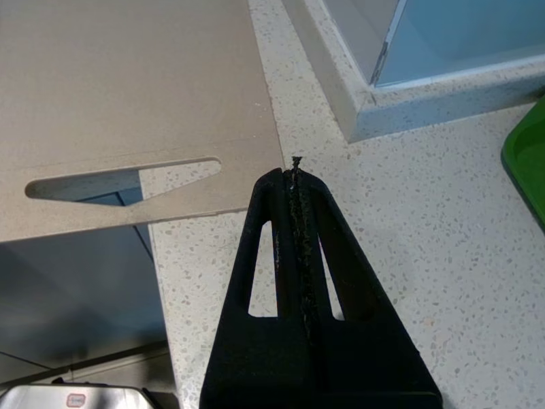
The cutting board seen at <117, 69> has a depth from the camera of 37.1 cm.
The nearer to the camera, of the spot at <11, 256> and the spot at <202, 94>, is the spot at <202, 94>.
The spot at <11, 256> and the cutting board seen at <117, 69> sit about 22.2 cm from each other.
The z-distance from the camera to the spot at <439, 363> is 27.6 cm.
Seen from the camera, the spot at <206, 221> lies at a depth of 31.6 cm.
Measured from the camera, the spot at <516, 18> is 30.4 cm away.
